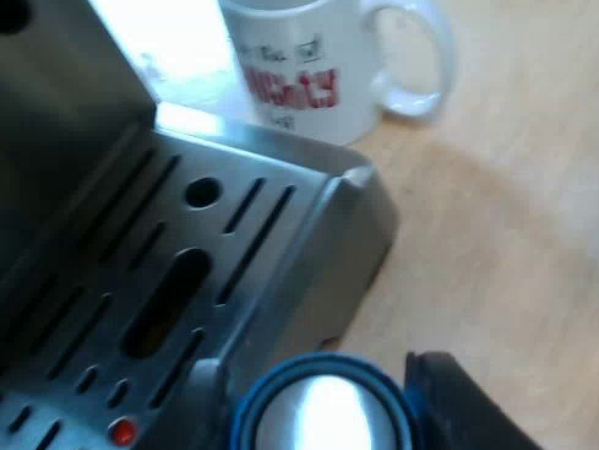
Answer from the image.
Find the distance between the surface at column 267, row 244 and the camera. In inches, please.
12.3
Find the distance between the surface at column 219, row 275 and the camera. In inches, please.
12.1
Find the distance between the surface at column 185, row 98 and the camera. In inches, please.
18.7
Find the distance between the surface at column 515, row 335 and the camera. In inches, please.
12.9
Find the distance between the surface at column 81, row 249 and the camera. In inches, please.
13.1
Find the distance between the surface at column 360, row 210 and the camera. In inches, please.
12.9
